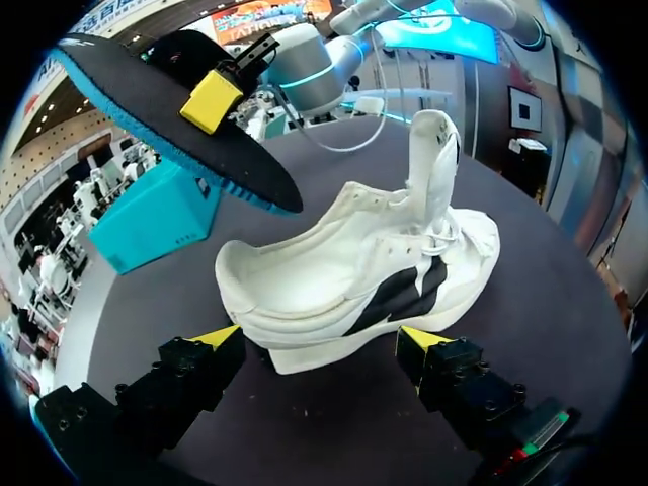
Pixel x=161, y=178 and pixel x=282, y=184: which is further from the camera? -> Pixel x=161, y=178
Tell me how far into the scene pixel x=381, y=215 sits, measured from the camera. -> 6.8 in
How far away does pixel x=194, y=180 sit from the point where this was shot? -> 14.0 in
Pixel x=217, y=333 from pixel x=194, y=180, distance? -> 15.0 in
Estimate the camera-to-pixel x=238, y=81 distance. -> 4.8 in
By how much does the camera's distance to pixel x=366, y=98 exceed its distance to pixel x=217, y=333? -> 54.8 in
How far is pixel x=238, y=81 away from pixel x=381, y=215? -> 6.4 in
